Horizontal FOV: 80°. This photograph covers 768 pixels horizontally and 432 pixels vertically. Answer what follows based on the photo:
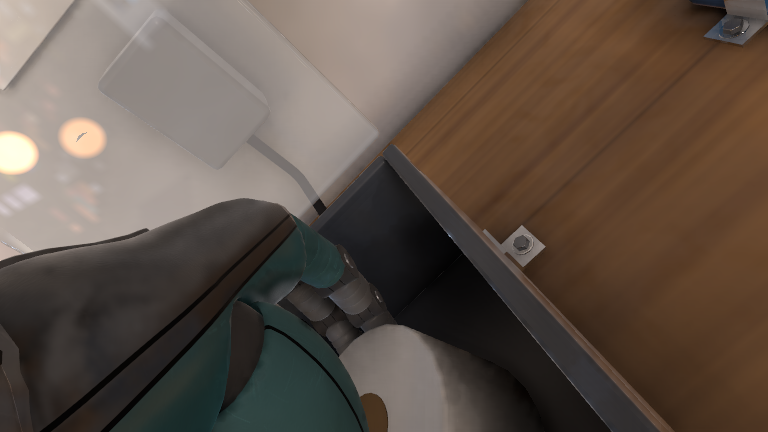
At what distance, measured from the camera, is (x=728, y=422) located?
0.159 meters

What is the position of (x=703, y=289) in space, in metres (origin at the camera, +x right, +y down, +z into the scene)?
(0.129, 0.030, 0.186)

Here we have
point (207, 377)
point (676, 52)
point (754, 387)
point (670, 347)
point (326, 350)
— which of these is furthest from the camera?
point (676, 52)

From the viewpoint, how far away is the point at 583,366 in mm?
112

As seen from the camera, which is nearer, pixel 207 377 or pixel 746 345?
pixel 207 377

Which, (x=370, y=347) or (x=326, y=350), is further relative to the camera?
(x=370, y=347)

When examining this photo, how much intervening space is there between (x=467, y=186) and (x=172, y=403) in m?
0.266

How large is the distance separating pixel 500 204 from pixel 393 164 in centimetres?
9.6

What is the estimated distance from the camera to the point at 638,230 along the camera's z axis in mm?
216

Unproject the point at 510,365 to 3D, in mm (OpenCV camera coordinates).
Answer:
(59, 69, 213)

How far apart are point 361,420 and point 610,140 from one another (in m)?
0.221

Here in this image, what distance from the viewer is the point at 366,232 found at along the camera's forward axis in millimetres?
240

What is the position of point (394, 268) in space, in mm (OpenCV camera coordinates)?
(6, 30, 259)

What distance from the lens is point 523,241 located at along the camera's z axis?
0.248 metres

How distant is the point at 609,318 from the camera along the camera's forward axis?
0.668ft

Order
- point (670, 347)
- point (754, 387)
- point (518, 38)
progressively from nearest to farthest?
point (754, 387)
point (670, 347)
point (518, 38)

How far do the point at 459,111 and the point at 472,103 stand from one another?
1.2cm

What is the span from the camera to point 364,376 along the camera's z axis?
181mm

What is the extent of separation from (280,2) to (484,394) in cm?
29.4

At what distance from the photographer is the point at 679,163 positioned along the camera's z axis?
0.724 feet

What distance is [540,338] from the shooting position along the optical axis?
123 millimetres
